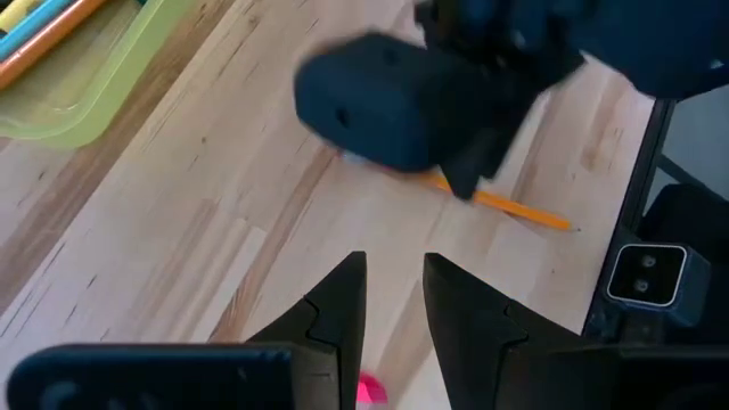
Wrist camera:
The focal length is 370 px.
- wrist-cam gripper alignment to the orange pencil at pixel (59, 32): left 16.7 centimetres; up 7.6 centimetres
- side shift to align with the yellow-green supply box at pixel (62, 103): left 16.8 centimetres
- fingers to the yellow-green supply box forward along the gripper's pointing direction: 9.9 centimetres
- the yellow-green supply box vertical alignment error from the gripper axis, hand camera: up 4.2 centimetres
